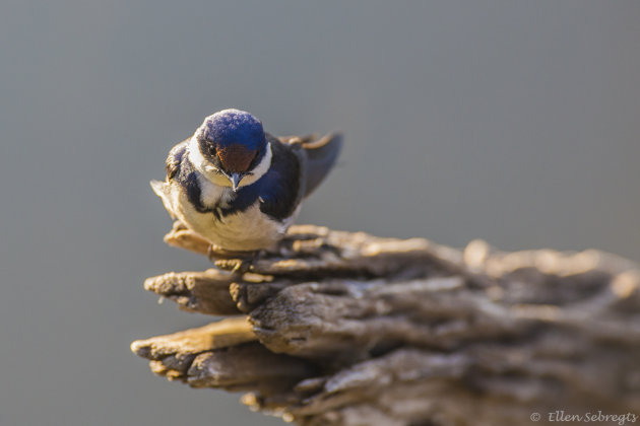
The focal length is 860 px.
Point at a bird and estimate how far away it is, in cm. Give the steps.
Location: (242, 180)
Edge pixels: (163, 200), (337, 155)
Apparent span = √((337 − 163)² + (200 − 155)²) = 180 px
True span ≈ 5.0 cm
Depth = focal length × true span / apparent span = 860 × 5.0 / 180 = 23.9 cm
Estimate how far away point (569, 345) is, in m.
0.297
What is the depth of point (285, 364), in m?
0.253
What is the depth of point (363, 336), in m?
0.258
